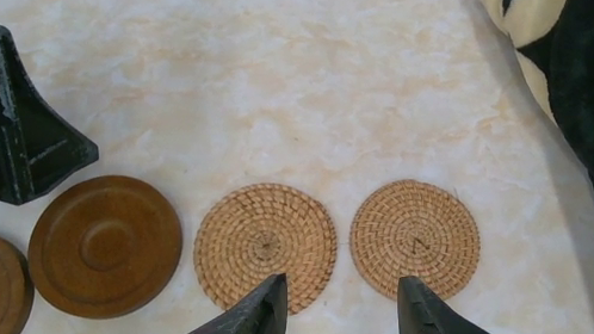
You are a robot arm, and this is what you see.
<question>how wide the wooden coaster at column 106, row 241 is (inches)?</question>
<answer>4.3 in.</answer>
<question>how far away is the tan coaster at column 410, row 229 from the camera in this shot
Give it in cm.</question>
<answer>36.1 cm.</answer>
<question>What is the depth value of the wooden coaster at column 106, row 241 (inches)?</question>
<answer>13.7 in.</answer>
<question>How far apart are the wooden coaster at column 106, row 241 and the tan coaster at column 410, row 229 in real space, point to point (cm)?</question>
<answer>22.9 cm.</answer>
